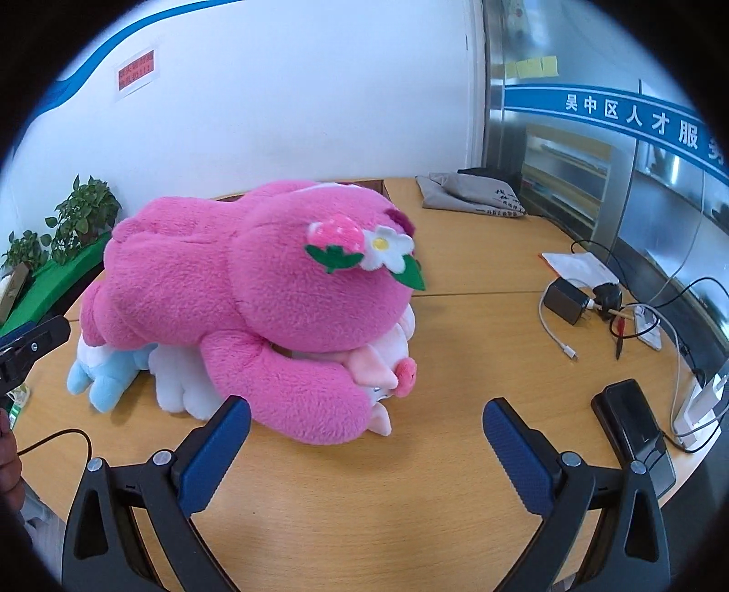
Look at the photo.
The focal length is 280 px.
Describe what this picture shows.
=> A two-fingered gripper is held over a wooden table where a big pink plush toy lies on top of other soft toys, with chargers and cables on the right and a folded grey cloth item at the back.
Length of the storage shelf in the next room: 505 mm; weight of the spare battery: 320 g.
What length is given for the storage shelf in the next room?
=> 505 mm
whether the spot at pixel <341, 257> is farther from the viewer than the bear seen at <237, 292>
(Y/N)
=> N
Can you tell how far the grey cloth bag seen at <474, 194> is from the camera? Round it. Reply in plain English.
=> I'd estimate 27 in.
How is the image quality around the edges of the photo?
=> The corners are dark, as if seen through a round wide-angle lens.
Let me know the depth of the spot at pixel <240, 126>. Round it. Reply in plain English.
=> 32 in.
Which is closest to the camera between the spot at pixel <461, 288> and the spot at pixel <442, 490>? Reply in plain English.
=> I'd say the spot at pixel <442, 490>.
